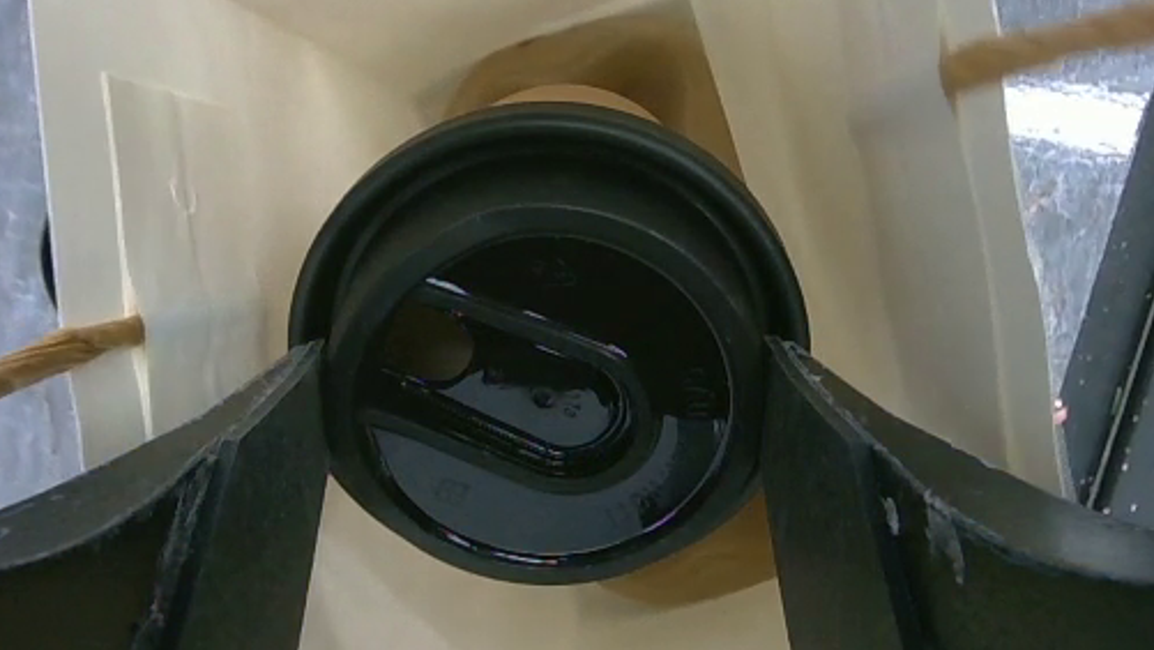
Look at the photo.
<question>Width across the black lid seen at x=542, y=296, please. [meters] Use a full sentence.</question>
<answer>A grasp on the black lid seen at x=542, y=296 requires a jaw opening of about 0.076 m.</answer>
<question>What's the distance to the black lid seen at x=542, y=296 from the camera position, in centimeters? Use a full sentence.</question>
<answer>From the lens, the black lid seen at x=542, y=296 is about 13.7 cm away.</answer>
